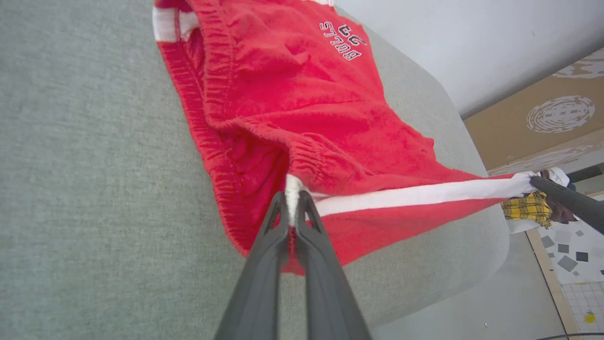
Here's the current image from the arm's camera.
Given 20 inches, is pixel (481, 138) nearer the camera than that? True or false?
false

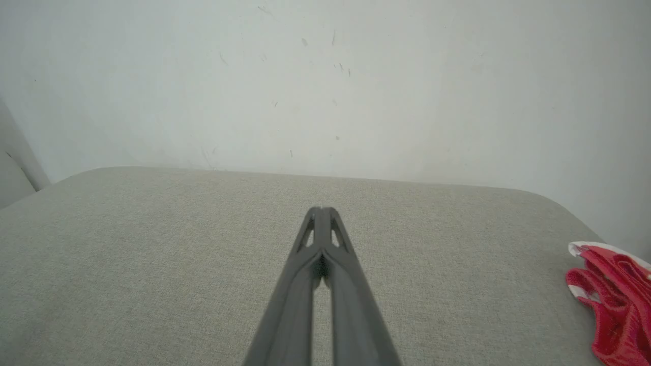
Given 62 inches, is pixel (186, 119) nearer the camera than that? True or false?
true

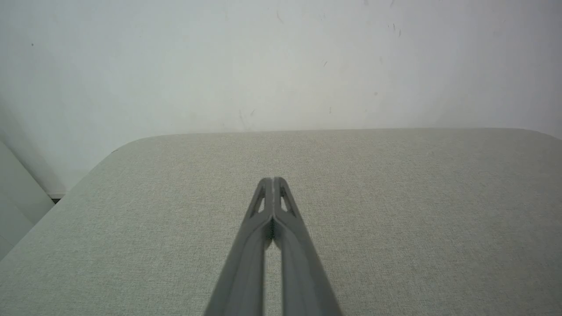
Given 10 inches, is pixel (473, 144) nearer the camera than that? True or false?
false

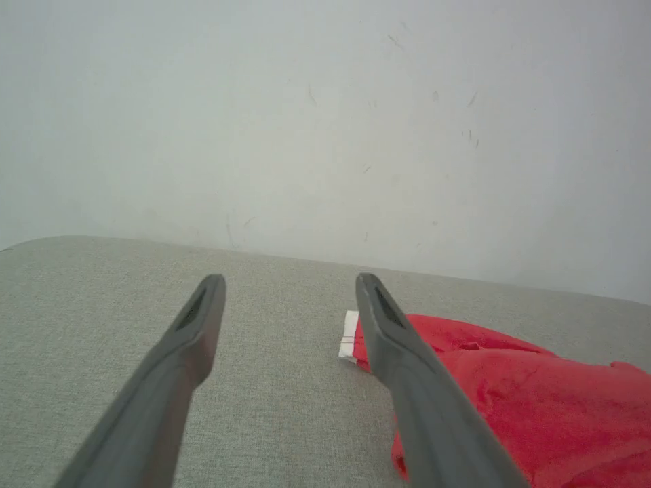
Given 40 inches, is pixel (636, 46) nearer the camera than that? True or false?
true

